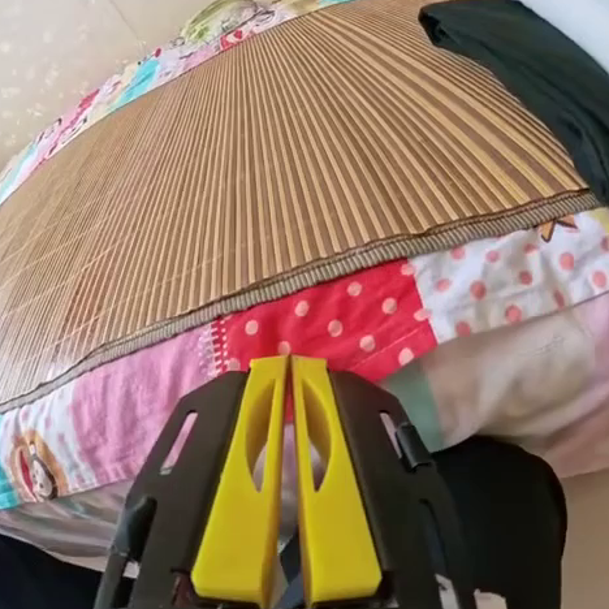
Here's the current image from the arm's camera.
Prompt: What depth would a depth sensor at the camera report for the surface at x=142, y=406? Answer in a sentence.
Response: In this image, the depth of the surface at x=142, y=406 is roughly 216 mm.

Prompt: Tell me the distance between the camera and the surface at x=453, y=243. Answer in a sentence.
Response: By my estimate, the surface at x=453, y=243 is 204 mm from the camera.

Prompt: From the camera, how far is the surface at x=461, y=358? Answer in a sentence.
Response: The distance from the camera to the surface at x=461, y=358 is 175 mm.

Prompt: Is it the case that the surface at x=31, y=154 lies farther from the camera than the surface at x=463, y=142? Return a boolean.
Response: true

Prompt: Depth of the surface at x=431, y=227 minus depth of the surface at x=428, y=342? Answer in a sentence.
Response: Relative to the surface at x=428, y=342, the surface at x=431, y=227 is further back by 43 mm.

